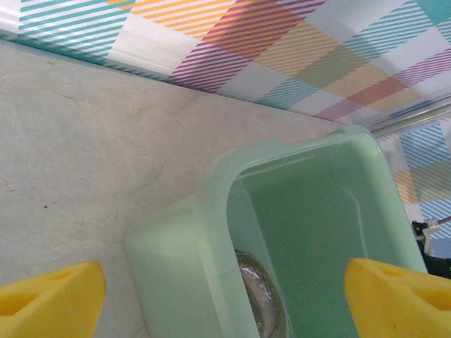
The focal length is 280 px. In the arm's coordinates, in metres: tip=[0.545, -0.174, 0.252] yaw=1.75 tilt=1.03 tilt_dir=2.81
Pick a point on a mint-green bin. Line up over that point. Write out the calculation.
Mint-green bin: at (313, 204)
Going straight down, the gripper lands at: (70, 280)
Offset right in the image ≈ 0.242 m
Offset up in the image ≈ 0.089 m
Image right, in the arm's axes = (cos(yaw), sin(yaw)) = (cos(1.75), sin(1.75)) = (-0.178, 0.984)
Image up, in the arm's axes = (-sin(yaw), cos(yaw)) = (-0.984, -0.178)
Move = offset right × image right + offset up × image up = 0.242 × (-0.178, 0.984) + 0.089 × (-0.984, -0.178) = (-0.131, 0.222) m
Goal = tip + move = (0.545, -0.174) + (-0.131, 0.222) = (0.414, 0.048) m
Distance to move = √((-0.131)² + 0.222²) = 0.258 m
Lined up to begin with (within 0.02 m)? 0.258 ≥ 0.02, so no
